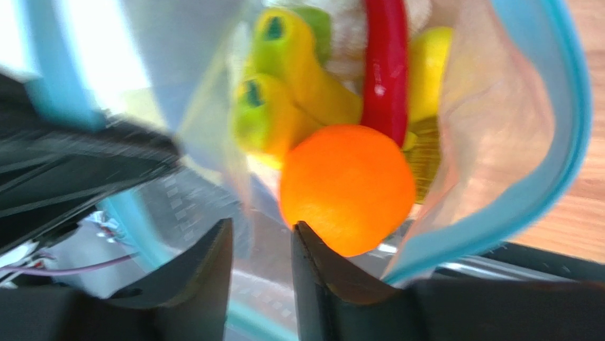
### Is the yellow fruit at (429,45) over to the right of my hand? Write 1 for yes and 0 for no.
1

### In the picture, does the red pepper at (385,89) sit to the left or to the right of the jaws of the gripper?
right

